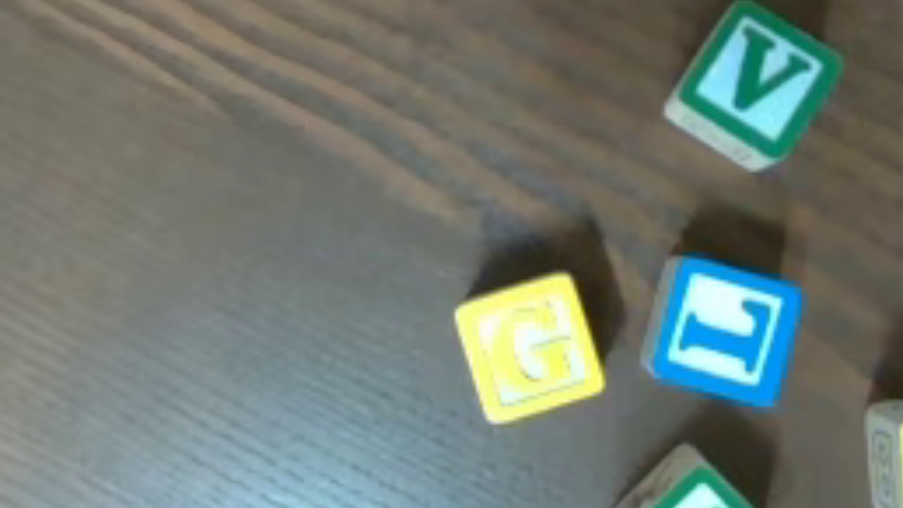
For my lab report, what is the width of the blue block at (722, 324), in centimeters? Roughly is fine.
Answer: 3cm
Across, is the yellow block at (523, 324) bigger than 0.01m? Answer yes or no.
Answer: yes
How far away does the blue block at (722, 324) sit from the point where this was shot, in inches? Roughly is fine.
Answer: 11in
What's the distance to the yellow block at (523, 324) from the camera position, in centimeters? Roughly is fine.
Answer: 28cm
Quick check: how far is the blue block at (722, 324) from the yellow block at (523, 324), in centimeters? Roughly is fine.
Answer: 5cm
